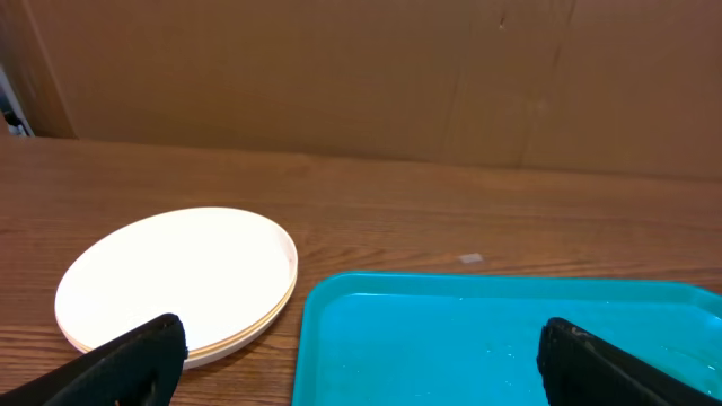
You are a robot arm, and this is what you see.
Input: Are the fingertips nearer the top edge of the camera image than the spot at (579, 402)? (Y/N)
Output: Y
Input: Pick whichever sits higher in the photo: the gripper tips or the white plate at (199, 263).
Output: the white plate at (199, 263)
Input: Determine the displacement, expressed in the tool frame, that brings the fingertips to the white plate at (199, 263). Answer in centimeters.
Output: left 15.0, down 12.5, forward 20.7
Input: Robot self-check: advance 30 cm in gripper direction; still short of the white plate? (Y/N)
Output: N
